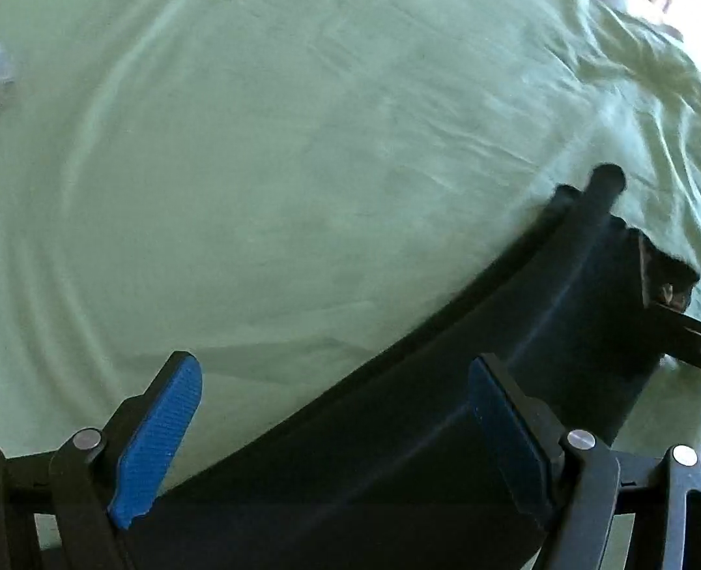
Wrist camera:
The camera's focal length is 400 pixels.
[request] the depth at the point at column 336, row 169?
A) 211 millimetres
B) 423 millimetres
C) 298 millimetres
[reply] A
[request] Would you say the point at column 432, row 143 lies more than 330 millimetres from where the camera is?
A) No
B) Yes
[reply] A
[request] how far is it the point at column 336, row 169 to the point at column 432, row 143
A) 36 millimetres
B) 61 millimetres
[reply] B
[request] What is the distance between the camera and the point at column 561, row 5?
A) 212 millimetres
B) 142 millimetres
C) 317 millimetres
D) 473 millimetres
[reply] C
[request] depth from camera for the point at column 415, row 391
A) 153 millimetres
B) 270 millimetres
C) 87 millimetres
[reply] A
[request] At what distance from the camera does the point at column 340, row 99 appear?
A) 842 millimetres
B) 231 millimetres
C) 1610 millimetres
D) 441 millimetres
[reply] B
